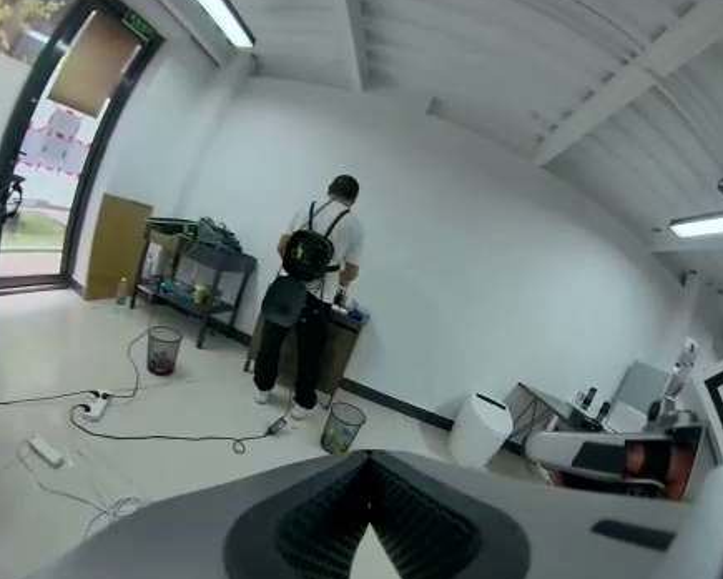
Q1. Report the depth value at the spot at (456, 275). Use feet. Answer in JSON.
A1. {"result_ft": 7.0}

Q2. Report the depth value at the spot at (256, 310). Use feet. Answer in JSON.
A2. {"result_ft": 7.5}

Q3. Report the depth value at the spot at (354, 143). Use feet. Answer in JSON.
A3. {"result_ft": 7.2}

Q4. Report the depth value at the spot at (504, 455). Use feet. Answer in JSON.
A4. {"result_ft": 6.5}

